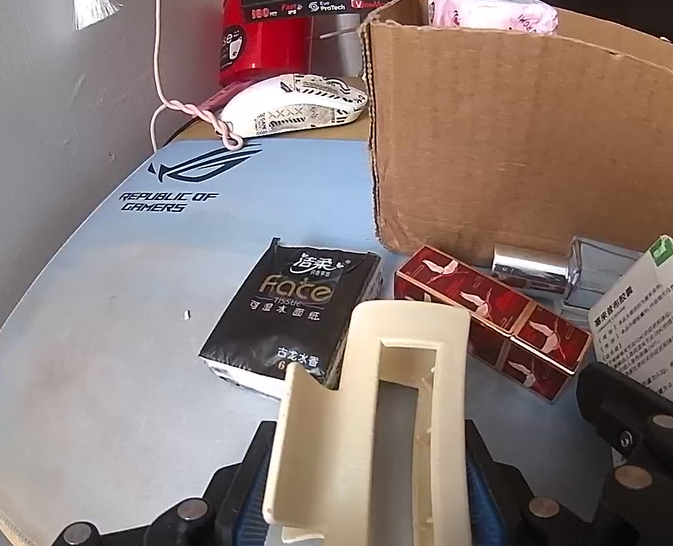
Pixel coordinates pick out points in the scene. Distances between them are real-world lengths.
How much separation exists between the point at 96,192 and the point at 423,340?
1.024 feet

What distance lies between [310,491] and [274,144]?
9.90 inches

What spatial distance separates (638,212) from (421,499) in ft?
0.422

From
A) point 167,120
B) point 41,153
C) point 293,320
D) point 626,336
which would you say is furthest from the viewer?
point 167,120

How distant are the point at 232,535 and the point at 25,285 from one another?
282 mm

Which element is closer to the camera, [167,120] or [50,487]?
[50,487]

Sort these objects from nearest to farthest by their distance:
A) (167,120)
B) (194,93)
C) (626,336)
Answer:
(626,336), (167,120), (194,93)

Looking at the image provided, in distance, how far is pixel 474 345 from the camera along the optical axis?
138 mm

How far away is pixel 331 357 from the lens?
0.127 meters

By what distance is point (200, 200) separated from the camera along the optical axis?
243mm

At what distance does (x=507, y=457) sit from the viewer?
113 millimetres

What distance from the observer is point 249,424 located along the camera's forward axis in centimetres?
13.3

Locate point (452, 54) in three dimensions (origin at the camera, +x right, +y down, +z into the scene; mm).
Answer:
(34, -70, 110)

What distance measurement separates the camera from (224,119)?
295 mm

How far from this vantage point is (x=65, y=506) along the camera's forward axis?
11.3 cm

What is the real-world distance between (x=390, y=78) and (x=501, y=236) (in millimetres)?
76

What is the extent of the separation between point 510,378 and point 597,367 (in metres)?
0.039

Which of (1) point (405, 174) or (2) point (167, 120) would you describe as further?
(2) point (167, 120)

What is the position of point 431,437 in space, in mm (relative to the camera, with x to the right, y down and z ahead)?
(23, 41, 93)

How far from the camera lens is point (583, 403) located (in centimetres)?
10.3

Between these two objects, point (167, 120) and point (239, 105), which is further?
point (167, 120)

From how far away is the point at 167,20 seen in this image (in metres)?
0.323

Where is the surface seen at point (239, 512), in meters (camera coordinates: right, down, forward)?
(-0.021, 0.048, 0.070)
